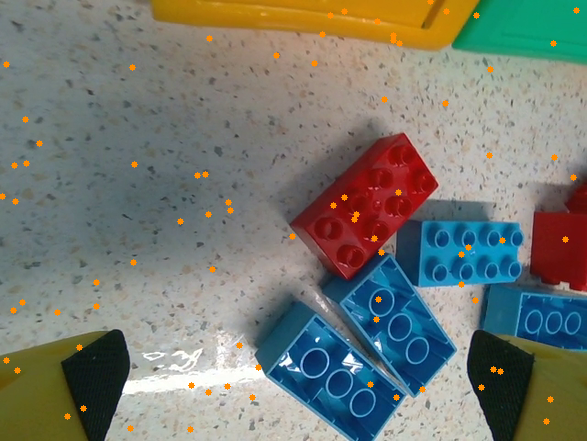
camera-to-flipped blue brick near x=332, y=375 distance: 0.150 m
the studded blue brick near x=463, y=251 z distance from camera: 0.174 m
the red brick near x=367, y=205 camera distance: 0.152 m
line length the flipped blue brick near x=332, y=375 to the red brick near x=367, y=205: 0.073 m
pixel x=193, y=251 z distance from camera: 0.149 m
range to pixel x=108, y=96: 0.135 m
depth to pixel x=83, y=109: 0.132 m
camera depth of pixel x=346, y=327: 0.176 m
